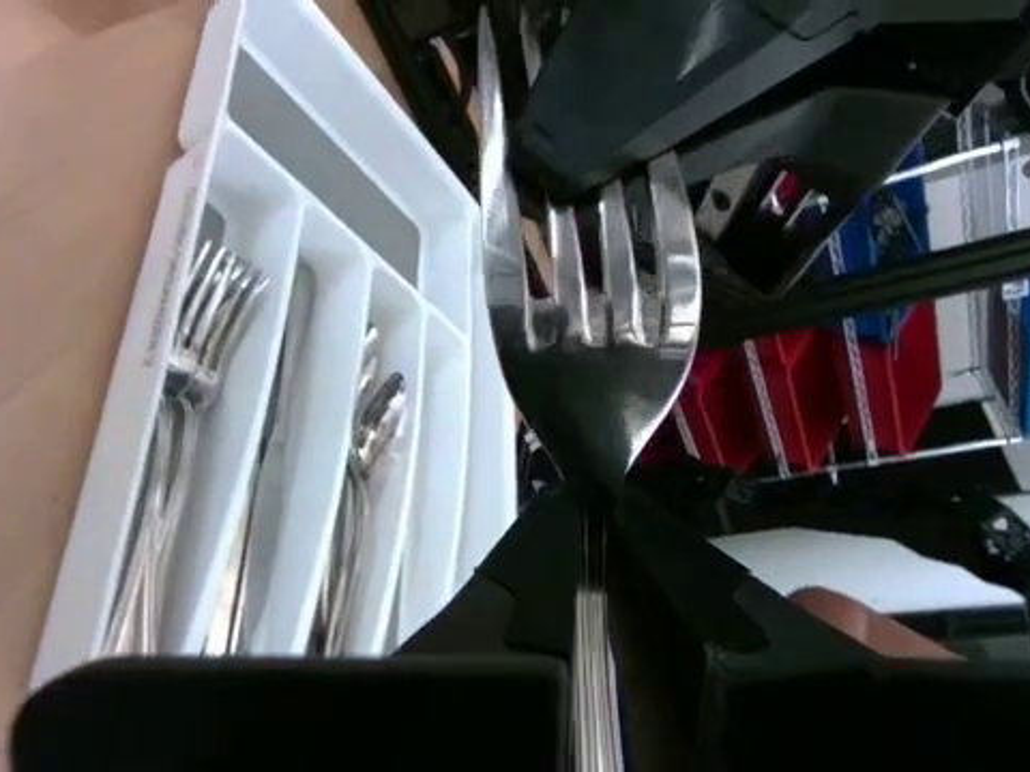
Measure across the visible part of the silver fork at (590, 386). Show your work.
Real size ≈ 2.5 cm
Edge pixels: (511, 392), (682, 381)
Size in pixels = sqrt((682 - 511)^2 + (392 - 381)^2) = 171 px
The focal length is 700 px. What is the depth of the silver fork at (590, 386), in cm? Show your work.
Distance from the camera = focal length * real size / size in pixels = 700 * 2.5 / 171 = 10.2 cm
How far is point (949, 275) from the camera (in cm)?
65.1
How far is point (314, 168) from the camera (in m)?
0.452
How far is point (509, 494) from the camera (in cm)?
51.7
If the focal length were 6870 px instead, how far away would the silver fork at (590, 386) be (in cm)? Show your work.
Distance from the camera = focal length * real size / size in pixels = 6870 * 2.5 / 171 = 100.4 cm
